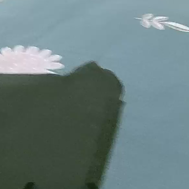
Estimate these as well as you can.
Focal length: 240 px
whats closer to the camera the teal flowered bedsheet seen at column 183, row 105 or point column 163, row 161
Point column 163, row 161 is closest.
distance from camera to point column 54, row 93?
It's about 262 millimeters away.
Which is nearer in depth, point column 21, row 4 or point column 39, row 169?
The closer one is point column 39, row 169.
How far into the scene is point column 153, row 164, counting from the camera?
Its depth is about 223 millimeters.
